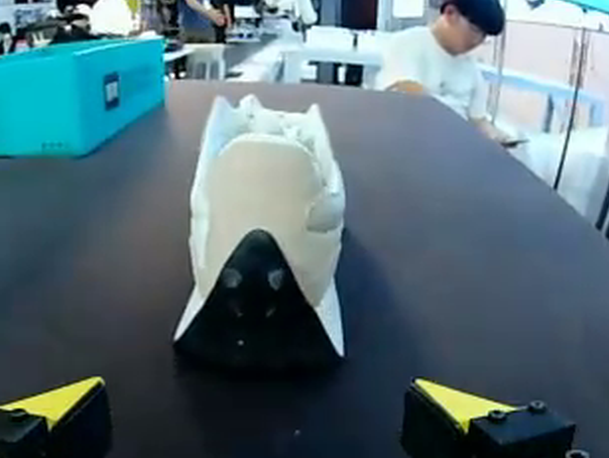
**Question:** Estimate depth: point (x=296, y=185).
**Answer:** ~17.7 cm

**Question:** Point (x=411, y=284) — depth?
**Answer:** ~30.1 cm

**Question:** Is point (x=129, y=62) more than 20 cm from where the picture was taken? Reply YES or NO.
**Answer:** YES

**Question:** which one is more distant point (x=133, y=225) or the sneaker located at (x=260, y=213)
**Answer:** point (x=133, y=225)

**Question:** Point (x=558, y=250): more than 46 cm from the lens or not? Reply YES or NO.
**Answer:** NO

**Question:** Please verify whether the lens is less than 390 cm from point (x=556, y=112). Reply YES or NO.
**Answer:** YES

**Question:** Check whether the distance from the camera to point (x=306, y=223) exceeds 30 cm. Reply YES or NO.
**Answer:** NO

**Question:** How far is point (x=411, y=284) to the sneaker located at (x=260, y=213)?
**Answer:** ~16.5 cm

